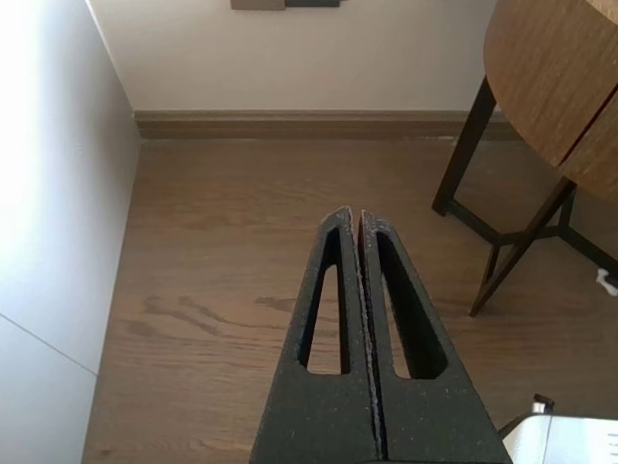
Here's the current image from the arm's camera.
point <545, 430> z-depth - 55.2 cm
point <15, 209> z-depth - 63.8 cm
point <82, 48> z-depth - 83.3 cm
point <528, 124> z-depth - 52.0 cm
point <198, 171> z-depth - 113.2 cm
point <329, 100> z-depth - 105.3 cm
